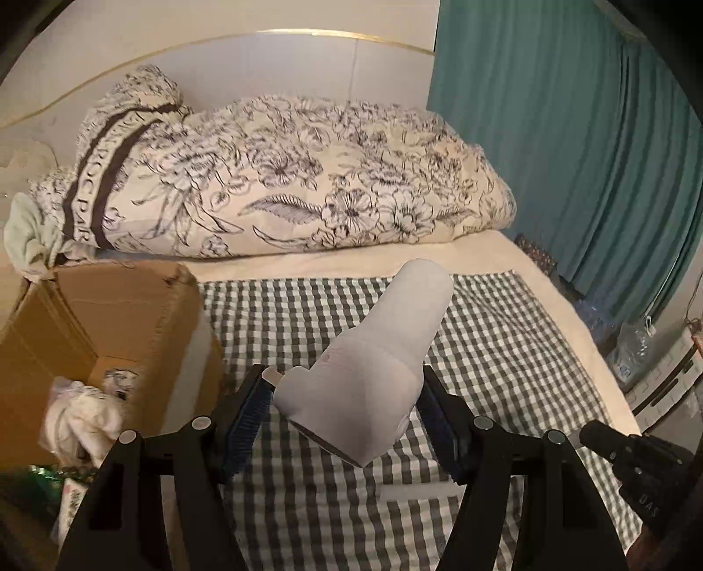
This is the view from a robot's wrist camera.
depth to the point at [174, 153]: 0.354 m
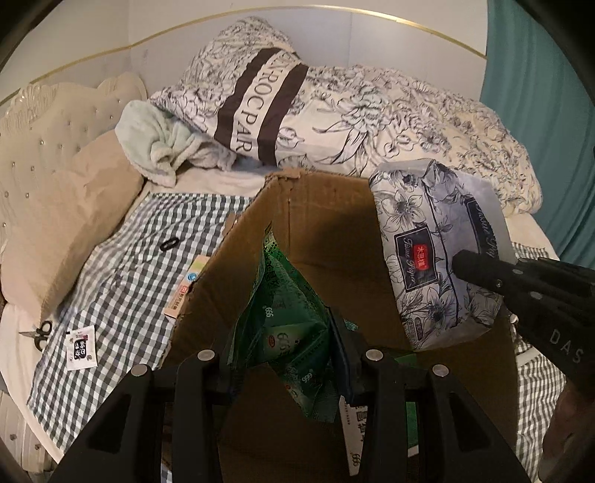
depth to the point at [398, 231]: 0.119 m
